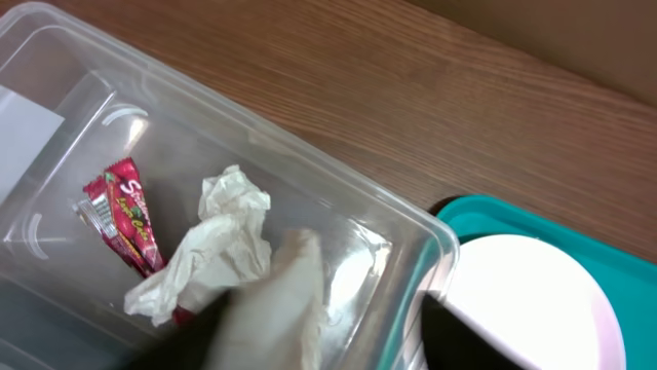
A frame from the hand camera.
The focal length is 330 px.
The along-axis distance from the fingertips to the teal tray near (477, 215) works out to 196 millimetres.
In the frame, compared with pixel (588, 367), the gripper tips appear higher.
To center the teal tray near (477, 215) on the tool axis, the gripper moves 138 millimetres to the right and 89 millimetres down.
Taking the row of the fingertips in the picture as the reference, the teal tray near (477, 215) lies above it.
